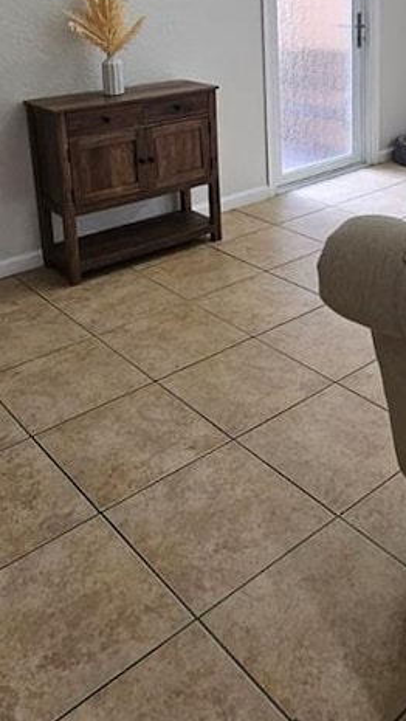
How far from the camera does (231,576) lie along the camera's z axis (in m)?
1.96

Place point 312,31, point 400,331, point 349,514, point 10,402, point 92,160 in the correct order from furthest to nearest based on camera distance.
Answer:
1. point 312,31
2. point 92,160
3. point 10,402
4. point 349,514
5. point 400,331

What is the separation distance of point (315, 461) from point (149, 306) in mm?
1253

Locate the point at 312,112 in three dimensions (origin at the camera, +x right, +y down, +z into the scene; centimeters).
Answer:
(70, -160, 453)

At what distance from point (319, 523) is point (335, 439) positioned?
0.35 metres

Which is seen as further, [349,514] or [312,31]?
[312,31]

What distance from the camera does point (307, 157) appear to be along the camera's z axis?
15.2 feet

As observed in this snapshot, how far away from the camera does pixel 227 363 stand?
2815mm

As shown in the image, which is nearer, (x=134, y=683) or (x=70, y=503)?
(x=134, y=683)

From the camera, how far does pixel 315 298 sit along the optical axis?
3.22 meters

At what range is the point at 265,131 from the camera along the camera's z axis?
424 cm

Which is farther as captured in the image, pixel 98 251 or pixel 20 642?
pixel 98 251

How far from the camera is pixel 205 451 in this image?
2.37 meters

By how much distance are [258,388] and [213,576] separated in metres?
0.81

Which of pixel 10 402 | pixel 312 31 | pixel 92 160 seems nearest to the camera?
pixel 10 402

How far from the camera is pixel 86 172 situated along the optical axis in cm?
329

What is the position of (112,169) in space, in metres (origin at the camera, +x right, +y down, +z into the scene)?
(-0.42, -0.89, 3.36)

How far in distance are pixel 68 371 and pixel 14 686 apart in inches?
48.3

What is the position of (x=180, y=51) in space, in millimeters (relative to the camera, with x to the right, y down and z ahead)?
(-134, -1627, 3673)

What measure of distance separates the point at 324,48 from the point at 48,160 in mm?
2126

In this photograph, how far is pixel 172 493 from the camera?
2231 millimetres

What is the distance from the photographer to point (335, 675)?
171 cm

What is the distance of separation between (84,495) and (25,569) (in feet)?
0.87
